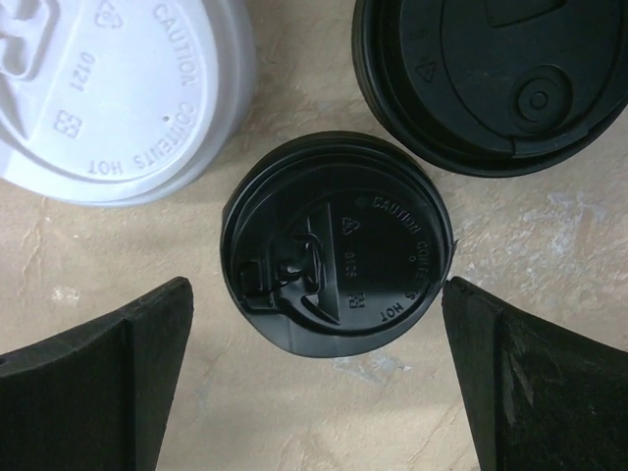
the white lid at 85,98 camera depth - 115 mm
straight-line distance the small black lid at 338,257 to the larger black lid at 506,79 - 79 mm
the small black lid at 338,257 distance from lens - 158 mm
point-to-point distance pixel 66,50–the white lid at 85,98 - 12 mm
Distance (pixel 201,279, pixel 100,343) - 95 mm
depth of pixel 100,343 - 89 mm
